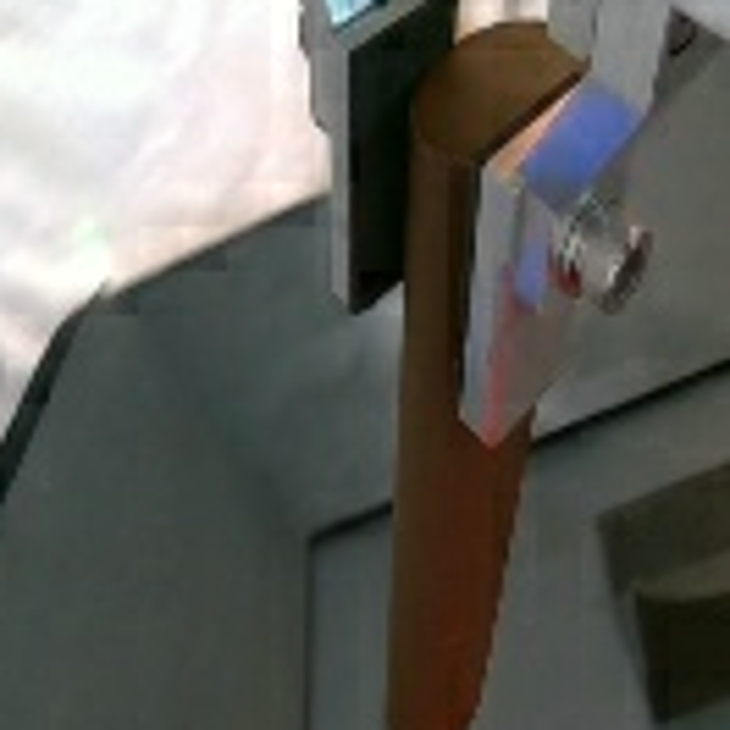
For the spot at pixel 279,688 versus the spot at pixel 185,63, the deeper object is the spot at pixel 185,63.
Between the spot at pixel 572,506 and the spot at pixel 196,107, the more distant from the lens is the spot at pixel 196,107.
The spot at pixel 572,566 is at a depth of 56.1 cm.
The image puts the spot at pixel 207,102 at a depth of 80.6 cm.
